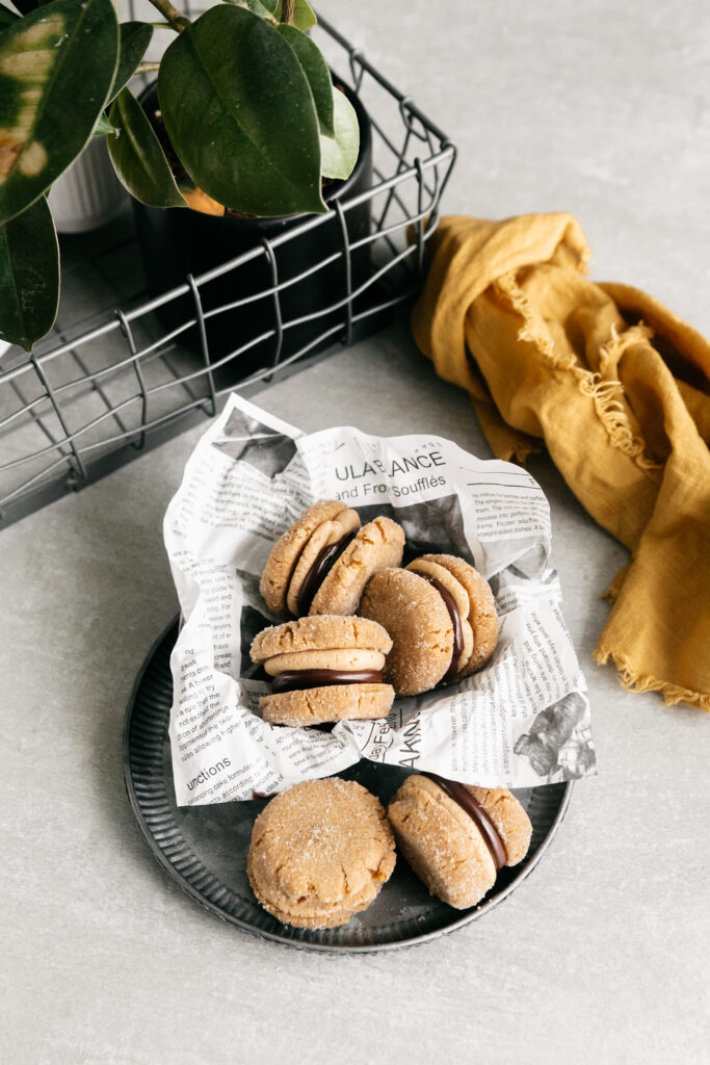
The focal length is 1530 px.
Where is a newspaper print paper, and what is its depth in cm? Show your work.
Pixel: (432, 517)
Edge pixels: (164, 533), (585, 699)
Size in pixels = sqrt((585 - 164)**2 + (699 - 533)**2) = 453 px
True size ~ 19.1 cm
Distance from the camera = focal length * true size / size in pixels = 1530 * 19.1 / 453 = 64.5 cm
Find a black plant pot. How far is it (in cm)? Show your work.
Pixel: (292, 259)
Edge pixels: (151, 293), (368, 244)
Size in pixels = sqrt((368 - 151)**2 + (293 - 244)**2) = 222 px
True size ~ 10.5 cm
Distance from the camera = focal length * true size / size in pixels = 1530 * 10.5 / 222 = 72.4 cm
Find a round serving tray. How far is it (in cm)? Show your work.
Pixel: (229, 835)
Edge pixels: (127, 781), (491, 908)
Size in pixels = sqrt((491 - 127)**2 + (908 - 781)**2) = 386 px
True size ~ 15.7 cm
Distance from the camera = focal length * true size / size in pixels = 1530 * 15.7 / 386 = 62.2 cm
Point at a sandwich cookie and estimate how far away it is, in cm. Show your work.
Pixel: (320, 853)
Edge pixels: (272, 914), (368, 791)
Size in pixels = sqrt((368 - 272)**2 + (914 - 791)**2) = 156 px
True size ~ 6.0 cm
Distance from the camera = focal length * true size / size in pixels = 1530 * 6.0 / 156 = 58.8 cm
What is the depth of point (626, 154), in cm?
89.9
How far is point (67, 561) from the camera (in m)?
0.72
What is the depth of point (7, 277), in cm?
57.4
